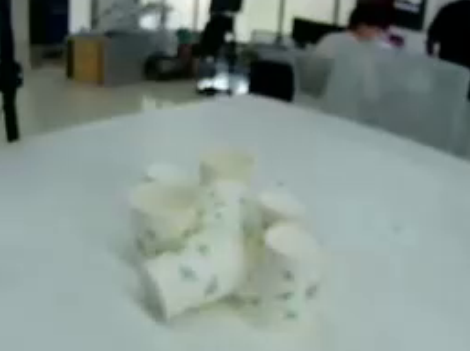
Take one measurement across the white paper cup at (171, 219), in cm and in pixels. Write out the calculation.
Physical span ≈ 6.3 cm
Edge pixels: (132, 219), (198, 219)
Span in the image = 198 − 132 = 66 px
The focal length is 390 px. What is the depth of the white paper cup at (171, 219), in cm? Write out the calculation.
Distance from the camera = focal length × physical span / span in the image = 390 × 6.3 / 66 = 37.2 cm
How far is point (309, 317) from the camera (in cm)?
35.0
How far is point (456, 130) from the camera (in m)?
0.879
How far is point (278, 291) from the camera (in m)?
0.313
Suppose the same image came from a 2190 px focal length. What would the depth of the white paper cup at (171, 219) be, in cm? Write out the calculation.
Distance from the camera = focal length × physical span / span in the image = 2190 × 6.3 / 66 = 209.0 cm
